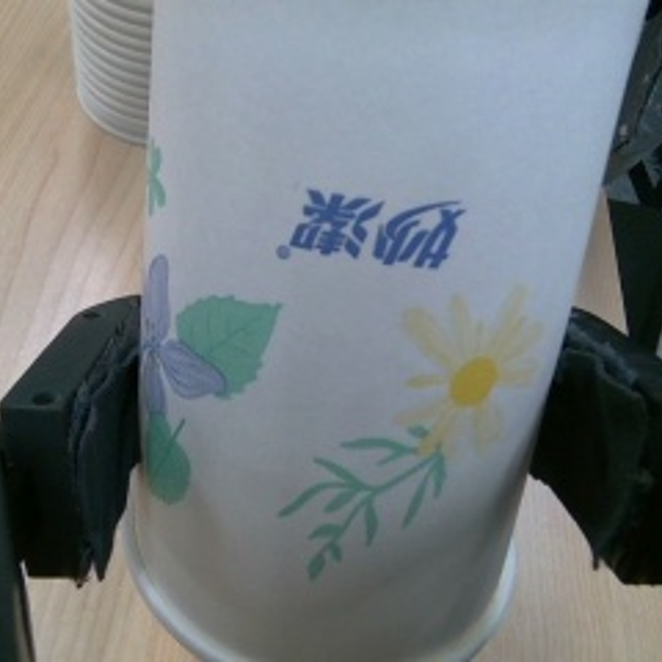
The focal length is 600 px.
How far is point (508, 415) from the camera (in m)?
0.07
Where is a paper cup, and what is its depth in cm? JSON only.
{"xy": [382, 131], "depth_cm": 5.8}
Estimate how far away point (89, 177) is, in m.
0.25
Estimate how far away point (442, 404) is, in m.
0.07
